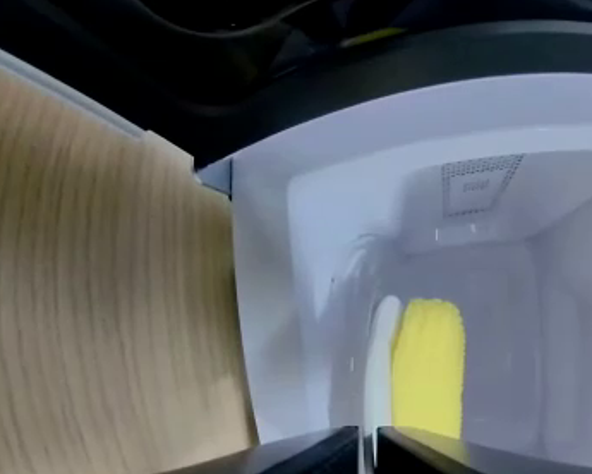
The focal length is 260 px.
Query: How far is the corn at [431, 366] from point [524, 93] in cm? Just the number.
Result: 12.6
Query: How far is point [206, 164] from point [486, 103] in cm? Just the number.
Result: 10.1
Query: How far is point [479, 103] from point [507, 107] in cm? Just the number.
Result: 1.0
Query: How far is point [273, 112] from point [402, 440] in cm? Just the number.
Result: 12.2
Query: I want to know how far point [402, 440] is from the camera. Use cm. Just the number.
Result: 6.6
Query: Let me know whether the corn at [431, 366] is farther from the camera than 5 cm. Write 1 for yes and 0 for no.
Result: 1
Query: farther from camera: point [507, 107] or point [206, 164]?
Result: point [206, 164]
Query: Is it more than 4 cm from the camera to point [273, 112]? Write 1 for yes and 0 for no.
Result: 1
